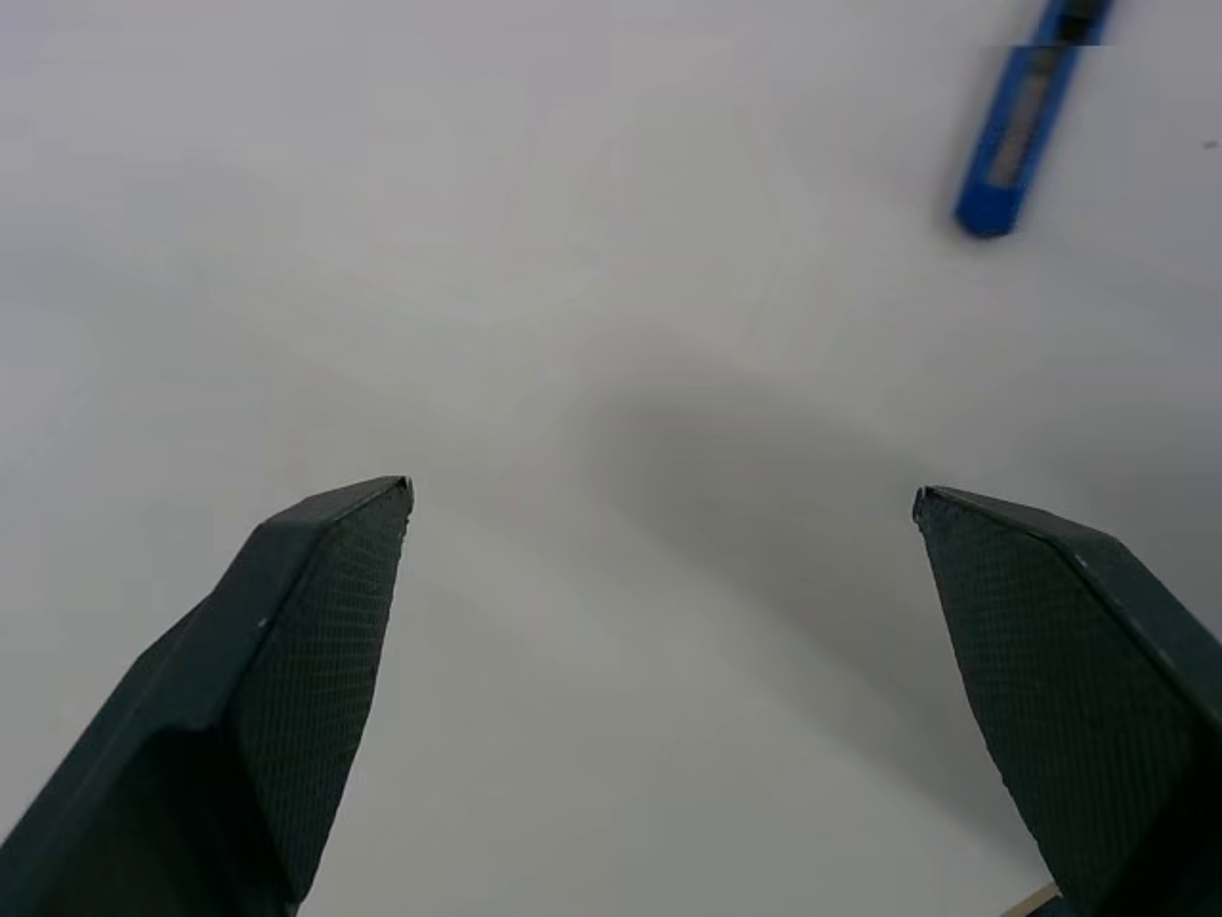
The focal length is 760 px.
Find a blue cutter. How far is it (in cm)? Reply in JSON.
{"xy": [1037, 75], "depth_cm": 16.6}
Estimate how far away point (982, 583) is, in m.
0.084
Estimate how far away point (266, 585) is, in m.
0.066
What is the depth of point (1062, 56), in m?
0.166
